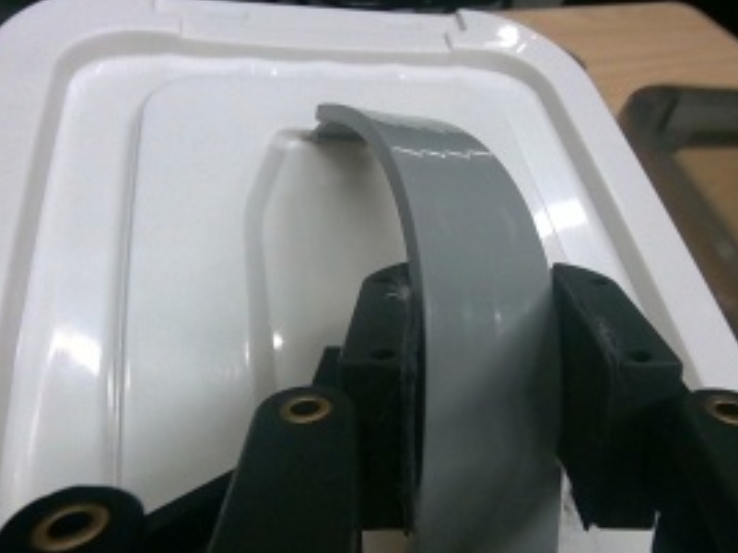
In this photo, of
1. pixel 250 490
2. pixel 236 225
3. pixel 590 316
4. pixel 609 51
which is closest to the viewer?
pixel 250 490

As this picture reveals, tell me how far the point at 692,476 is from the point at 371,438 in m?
0.037

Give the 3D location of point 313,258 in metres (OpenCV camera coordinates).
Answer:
(-0.013, -0.004, 0.147)

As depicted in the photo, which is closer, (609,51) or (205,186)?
(205,186)

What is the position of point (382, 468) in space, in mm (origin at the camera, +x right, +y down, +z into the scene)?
(2, 24, 76)

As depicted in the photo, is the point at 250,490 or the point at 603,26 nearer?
the point at 250,490

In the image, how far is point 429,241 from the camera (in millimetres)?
90

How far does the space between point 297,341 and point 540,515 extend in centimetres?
6.4

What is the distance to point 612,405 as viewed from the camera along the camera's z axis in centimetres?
7.1

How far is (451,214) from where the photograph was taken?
0.095 m

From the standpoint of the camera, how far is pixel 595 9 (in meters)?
0.585

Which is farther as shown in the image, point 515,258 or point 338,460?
point 515,258

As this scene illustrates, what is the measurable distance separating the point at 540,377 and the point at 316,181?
98mm

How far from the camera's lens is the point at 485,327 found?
86 mm

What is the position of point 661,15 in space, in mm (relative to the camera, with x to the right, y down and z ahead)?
(302, -270, 598)

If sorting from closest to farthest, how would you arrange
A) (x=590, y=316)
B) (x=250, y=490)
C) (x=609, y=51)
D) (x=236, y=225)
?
(x=250, y=490) < (x=590, y=316) < (x=236, y=225) < (x=609, y=51)

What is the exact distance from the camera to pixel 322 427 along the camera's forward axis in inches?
2.65

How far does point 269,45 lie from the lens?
189 millimetres

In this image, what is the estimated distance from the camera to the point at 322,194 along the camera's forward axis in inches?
6.47

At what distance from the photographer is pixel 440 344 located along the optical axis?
8.3 cm

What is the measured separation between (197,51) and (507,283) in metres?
0.137
